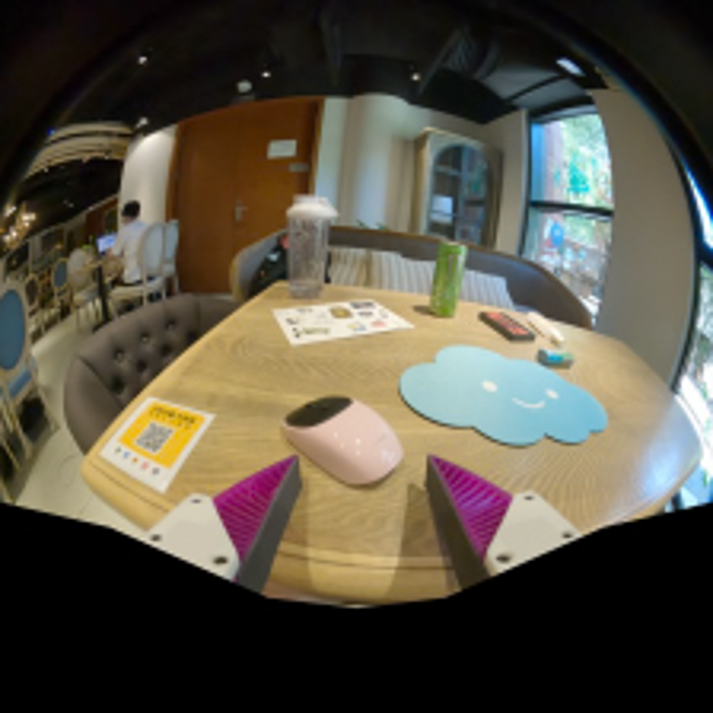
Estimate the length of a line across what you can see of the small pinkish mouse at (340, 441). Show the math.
True size ~ 5.9 cm
Edge pixels: (318, 464), (370, 412)
Size in the image = sqrt((370 - 318)**2 + (464 - 412)**2) = 74 px
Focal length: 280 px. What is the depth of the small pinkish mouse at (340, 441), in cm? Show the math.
Depth = focal length * true size / size in the image = 280 * 5.9 / 74 = 22.3 cm
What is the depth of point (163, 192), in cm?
231.0
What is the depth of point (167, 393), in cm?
26.3
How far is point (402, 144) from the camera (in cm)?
236.4
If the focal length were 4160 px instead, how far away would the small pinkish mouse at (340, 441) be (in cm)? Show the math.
Depth = focal length * true size / size in the image = 4160 * 5.9 / 74 = 331.7 cm
